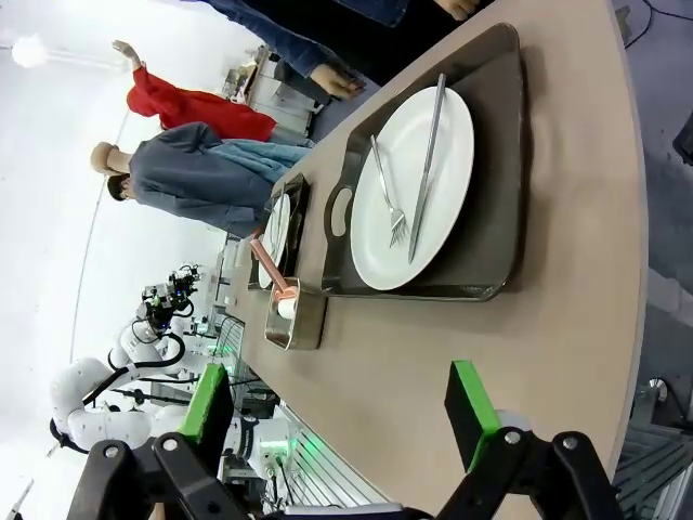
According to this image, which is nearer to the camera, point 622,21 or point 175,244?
point 622,21

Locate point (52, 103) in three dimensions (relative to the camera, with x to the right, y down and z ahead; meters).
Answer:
(-3.763, -2.084, 3.676)

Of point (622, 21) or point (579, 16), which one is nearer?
point (579, 16)

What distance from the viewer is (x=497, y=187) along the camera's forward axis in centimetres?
34.6

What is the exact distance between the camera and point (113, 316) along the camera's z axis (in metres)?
4.079

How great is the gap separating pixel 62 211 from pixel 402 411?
4.931 meters

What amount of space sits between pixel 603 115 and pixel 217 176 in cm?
171.4

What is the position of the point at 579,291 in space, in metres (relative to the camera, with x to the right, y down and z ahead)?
(0.167, 0.018, 0.249)

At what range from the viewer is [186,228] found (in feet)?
14.631

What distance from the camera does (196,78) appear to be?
441.6 cm

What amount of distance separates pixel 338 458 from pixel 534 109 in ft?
2.559

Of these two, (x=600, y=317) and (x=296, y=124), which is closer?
(x=600, y=317)

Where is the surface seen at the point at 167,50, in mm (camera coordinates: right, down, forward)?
(-2227, -2671, 3978)

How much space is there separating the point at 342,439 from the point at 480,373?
10.59 inches

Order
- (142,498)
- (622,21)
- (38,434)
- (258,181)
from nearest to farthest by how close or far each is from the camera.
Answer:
1. (142,498)
2. (622,21)
3. (258,181)
4. (38,434)

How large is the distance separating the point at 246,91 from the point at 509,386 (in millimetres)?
4330

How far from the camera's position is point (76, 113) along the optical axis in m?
3.836

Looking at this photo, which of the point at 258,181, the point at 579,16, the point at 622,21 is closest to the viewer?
the point at 579,16

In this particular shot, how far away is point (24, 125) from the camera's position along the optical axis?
350.7 cm

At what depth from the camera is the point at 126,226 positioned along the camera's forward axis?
4.147 meters

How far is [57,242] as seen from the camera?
3.788m

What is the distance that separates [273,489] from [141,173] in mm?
1437

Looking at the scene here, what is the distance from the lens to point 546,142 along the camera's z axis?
303mm
